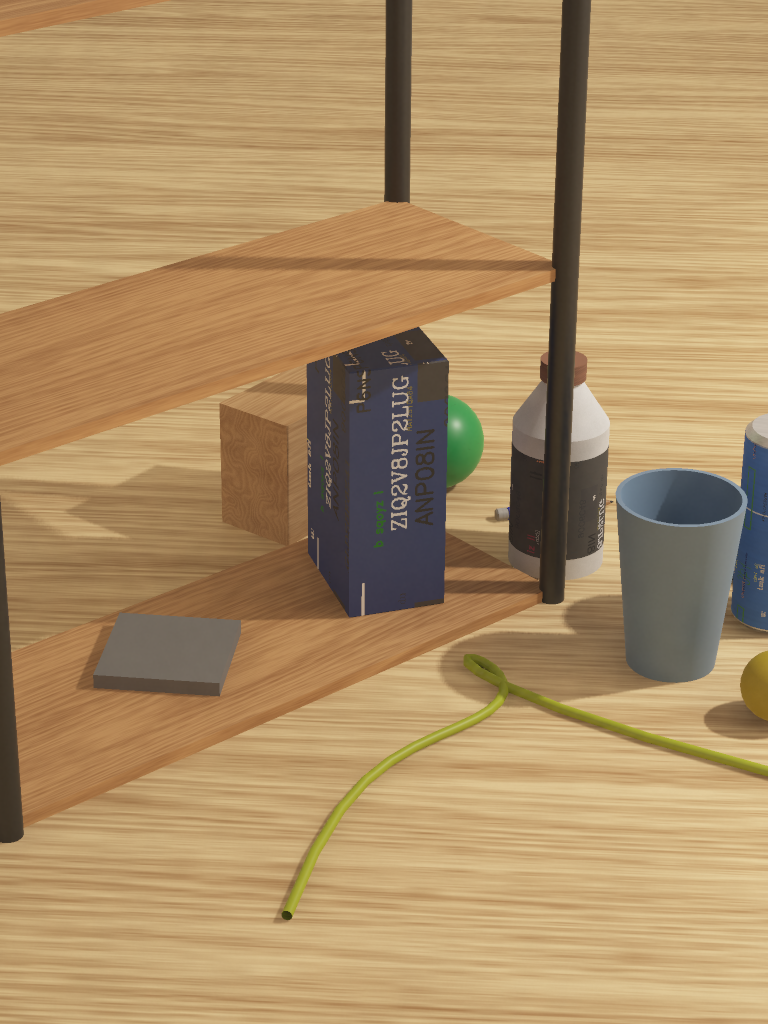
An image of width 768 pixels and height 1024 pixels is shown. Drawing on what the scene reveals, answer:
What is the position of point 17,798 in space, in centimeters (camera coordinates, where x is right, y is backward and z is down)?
(-19.9, -136.5, 15.6)

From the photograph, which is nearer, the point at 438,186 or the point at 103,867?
the point at 103,867

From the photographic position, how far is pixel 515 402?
6.217ft

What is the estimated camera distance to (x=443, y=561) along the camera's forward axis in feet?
5.203

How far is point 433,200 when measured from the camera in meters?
2.289

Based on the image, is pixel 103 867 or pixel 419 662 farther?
pixel 419 662

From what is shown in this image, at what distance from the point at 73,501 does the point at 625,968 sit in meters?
0.623

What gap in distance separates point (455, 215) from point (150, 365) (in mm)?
913

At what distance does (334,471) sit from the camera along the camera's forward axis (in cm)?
156.8

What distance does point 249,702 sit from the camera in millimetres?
1491

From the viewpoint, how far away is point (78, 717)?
147.5 cm

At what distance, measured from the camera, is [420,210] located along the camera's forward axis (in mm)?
1604

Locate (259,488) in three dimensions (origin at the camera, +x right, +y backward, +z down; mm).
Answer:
(-83, -1682, -16)

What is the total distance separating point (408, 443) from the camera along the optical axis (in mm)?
1540

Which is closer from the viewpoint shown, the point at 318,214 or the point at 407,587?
the point at 407,587

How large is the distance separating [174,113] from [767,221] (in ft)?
2.059

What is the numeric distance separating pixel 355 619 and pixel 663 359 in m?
0.492
